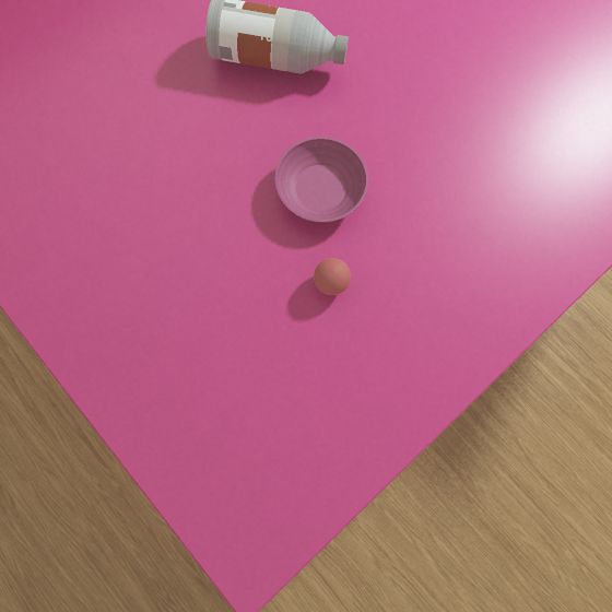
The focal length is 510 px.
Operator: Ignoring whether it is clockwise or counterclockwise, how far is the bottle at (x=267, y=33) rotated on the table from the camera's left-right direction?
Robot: 10 degrees
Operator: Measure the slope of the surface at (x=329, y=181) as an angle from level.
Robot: 0 degrees
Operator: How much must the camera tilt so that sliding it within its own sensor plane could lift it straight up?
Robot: 76 degrees
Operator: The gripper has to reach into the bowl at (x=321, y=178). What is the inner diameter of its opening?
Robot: 4 inches
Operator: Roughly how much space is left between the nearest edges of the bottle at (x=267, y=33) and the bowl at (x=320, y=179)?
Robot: 4 inches
